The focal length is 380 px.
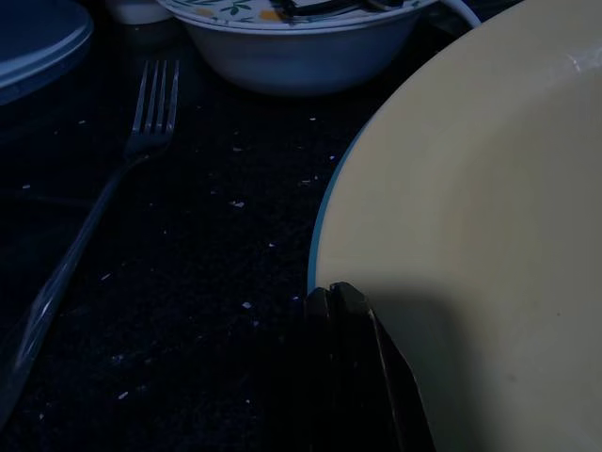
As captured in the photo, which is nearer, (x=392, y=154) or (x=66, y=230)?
(x=392, y=154)

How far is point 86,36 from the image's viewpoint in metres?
0.281

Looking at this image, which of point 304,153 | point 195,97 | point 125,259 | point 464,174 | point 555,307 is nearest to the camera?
point 555,307

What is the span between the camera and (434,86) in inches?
5.01

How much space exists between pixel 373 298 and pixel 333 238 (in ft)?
0.066

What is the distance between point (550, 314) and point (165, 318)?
12.1 centimetres

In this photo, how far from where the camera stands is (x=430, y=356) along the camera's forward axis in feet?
0.311

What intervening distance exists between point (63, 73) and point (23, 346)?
0.697 feet

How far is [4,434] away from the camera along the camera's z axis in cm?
10.9

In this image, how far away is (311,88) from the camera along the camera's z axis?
0.683 ft

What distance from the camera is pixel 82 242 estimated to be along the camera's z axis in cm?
15.4

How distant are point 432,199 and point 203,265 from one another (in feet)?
0.289

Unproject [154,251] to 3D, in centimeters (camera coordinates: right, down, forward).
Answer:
(-6.0, 1.1, 15.3)

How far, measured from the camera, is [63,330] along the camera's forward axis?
13.1 cm

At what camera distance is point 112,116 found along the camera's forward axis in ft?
0.729

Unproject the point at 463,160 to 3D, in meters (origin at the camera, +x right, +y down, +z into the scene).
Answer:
(0.054, -0.022, 0.127)

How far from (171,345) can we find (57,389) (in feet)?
0.117

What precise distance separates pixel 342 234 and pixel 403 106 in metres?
0.050

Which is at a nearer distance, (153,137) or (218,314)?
(218,314)

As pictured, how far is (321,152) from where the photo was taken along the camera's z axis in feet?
0.630

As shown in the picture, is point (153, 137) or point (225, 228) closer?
point (225, 228)

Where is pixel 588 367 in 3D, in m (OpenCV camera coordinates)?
(0.071, 0.036, 0.094)

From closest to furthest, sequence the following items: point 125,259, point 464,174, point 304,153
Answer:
point 464,174
point 125,259
point 304,153
